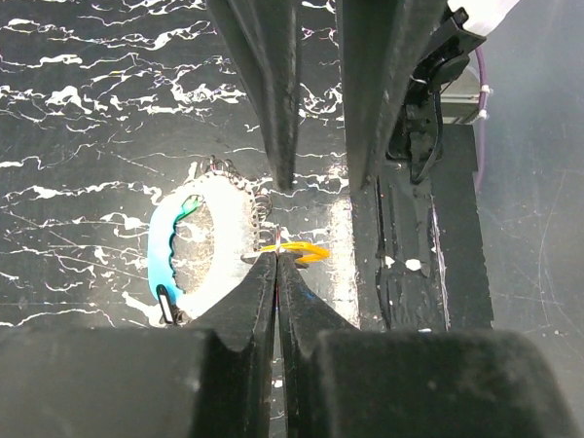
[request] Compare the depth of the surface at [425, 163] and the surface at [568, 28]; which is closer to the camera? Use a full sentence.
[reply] Comparing how far the surface at [425, 163] and the surface at [568, 28] are from the camera, the nearer is the surface at [425, 163].
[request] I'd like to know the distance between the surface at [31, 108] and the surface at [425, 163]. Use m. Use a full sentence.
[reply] The segment joining the surface at [31, 108] and the surface at [425, 163] has a length of 0.488m.
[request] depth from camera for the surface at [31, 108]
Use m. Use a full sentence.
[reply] The camera sees the surface at [31, 108] at a depth of 0.454m.
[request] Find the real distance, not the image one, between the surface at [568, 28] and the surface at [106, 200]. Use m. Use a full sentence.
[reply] The surface at [568, 28] and the surface at [106, 200] sit about 0.664m from each other.
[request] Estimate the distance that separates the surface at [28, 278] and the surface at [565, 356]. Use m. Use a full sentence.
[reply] The vector from the surface at [28, 278] to the surface at [565, 356] has a length of 0.605m.
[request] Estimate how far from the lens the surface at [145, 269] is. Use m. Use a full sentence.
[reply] The distance between the lens and the surface at [145, 269] is 0.420m.
